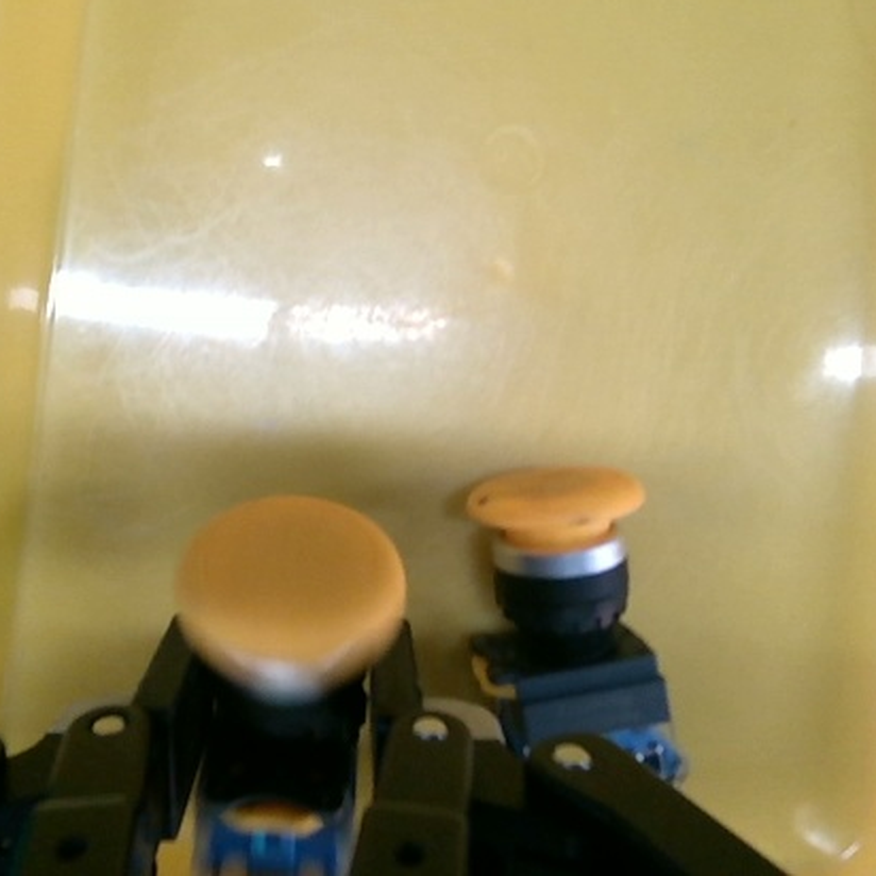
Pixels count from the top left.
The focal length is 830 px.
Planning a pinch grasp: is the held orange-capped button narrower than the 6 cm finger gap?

yes

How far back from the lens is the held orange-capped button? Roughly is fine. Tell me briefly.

The held orange-capped button has a depth from the camera of 14 cm.

